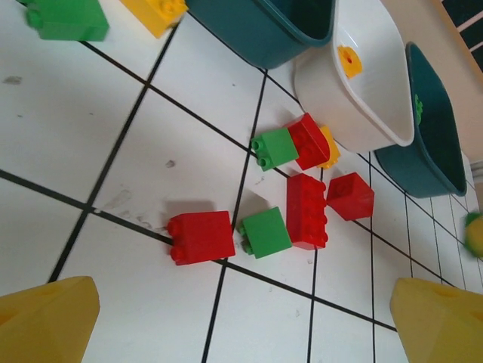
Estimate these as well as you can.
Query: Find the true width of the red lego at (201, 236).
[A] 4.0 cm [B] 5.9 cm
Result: [A]
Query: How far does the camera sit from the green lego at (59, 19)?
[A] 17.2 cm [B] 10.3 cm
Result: [A]
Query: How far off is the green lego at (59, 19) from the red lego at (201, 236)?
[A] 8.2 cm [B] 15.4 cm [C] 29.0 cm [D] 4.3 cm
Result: [B]
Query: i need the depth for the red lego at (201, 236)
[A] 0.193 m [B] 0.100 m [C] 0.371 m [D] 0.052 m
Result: [A]
